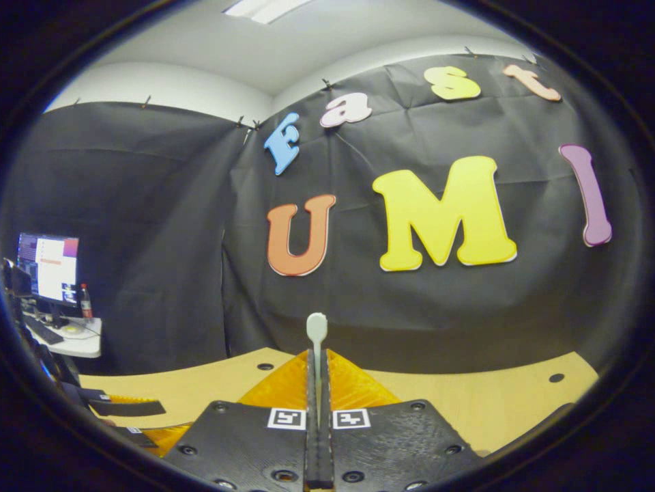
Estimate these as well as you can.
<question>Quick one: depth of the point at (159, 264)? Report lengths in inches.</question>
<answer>29.3 in</answer>
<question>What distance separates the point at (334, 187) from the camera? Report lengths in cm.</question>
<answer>75.3 cm</answer>
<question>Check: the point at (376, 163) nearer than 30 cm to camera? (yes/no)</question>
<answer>no</answer>
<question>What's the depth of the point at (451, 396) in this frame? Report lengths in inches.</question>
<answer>12.9 in</answer>
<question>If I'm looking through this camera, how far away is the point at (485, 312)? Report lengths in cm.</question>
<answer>39.5 cm</answer>
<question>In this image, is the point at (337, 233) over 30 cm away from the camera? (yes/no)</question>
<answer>yes</answer>
